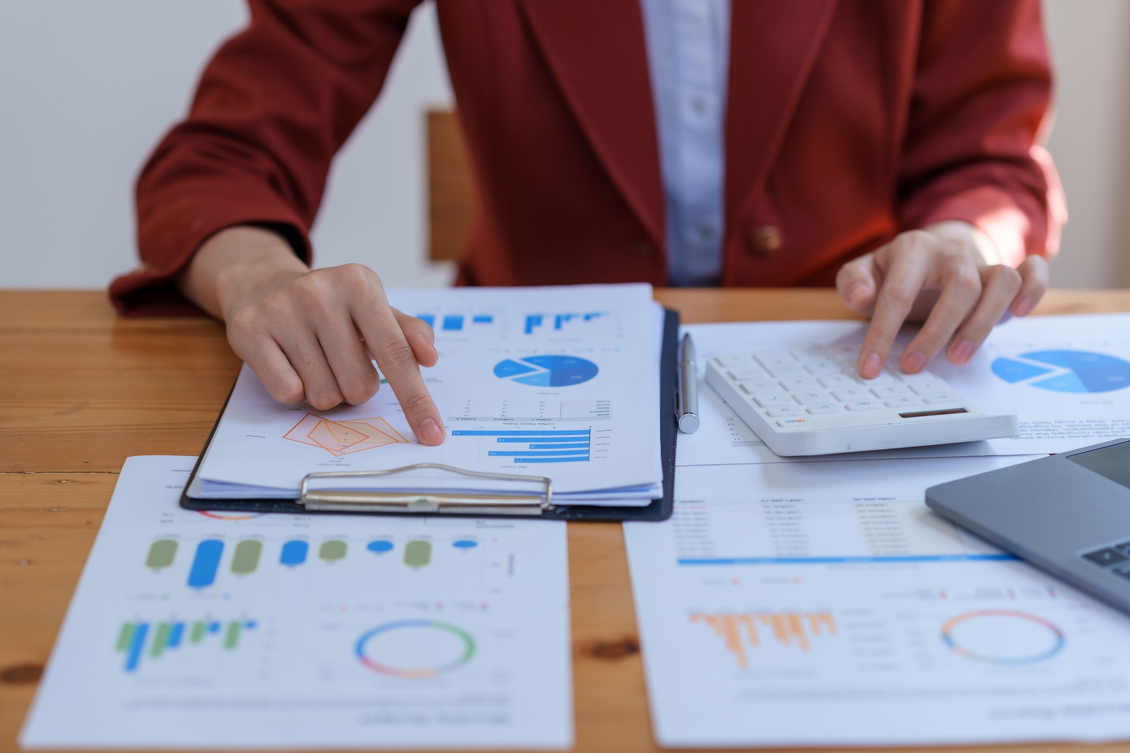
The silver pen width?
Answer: I'd say 1.0 cm.
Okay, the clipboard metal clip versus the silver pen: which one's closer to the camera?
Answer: The clipboard metal clip is closer.
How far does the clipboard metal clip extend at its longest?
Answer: Maybe 11.6 cm.
